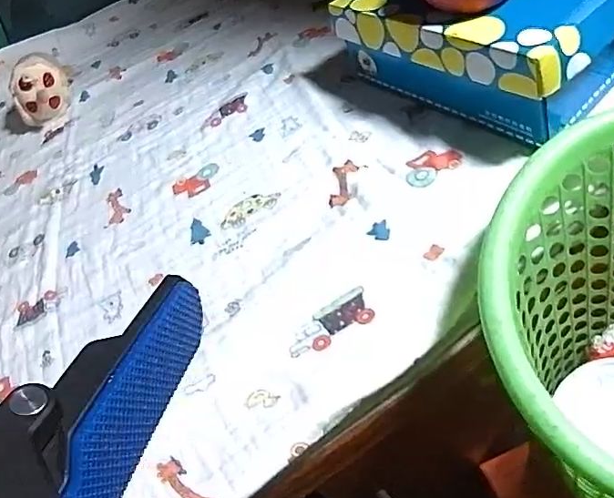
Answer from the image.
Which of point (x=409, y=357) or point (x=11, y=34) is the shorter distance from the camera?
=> Point (x=409, y=357) is closer.
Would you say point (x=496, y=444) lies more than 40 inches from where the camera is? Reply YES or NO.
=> NO
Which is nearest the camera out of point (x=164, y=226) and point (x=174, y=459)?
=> Point (x=174, y=459) is nearer.
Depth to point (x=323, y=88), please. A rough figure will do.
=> About 20 inches.
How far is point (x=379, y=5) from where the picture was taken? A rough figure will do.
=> It's 17 inches away.
